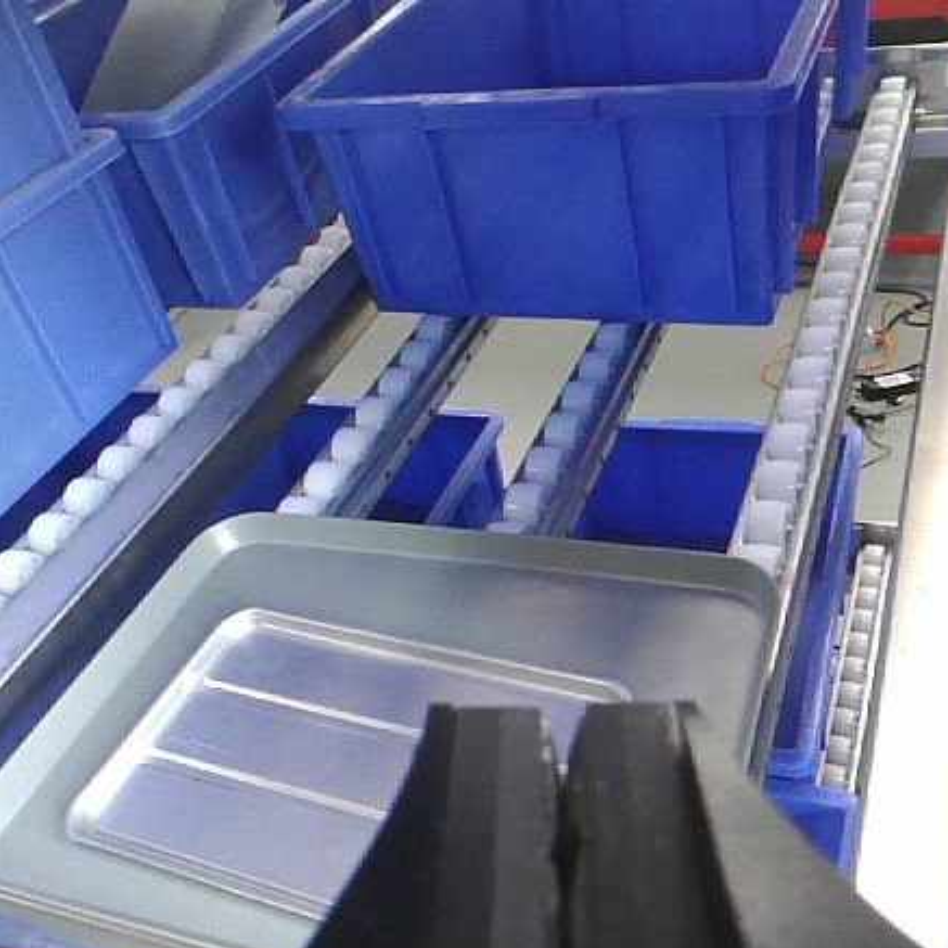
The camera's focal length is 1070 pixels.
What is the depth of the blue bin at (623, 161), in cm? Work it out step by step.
Actual size ≈ 35.1 cm
Endpoints: (326, 161), (816, 161)
Apparent size = 816 - 326 = 490 px
Depth = focal length × actual size / apparent size = 1070 × 35.1 / 490 = 76.6 cm
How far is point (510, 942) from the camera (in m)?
0.077
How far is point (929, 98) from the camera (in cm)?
105.2
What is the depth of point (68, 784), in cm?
50.1
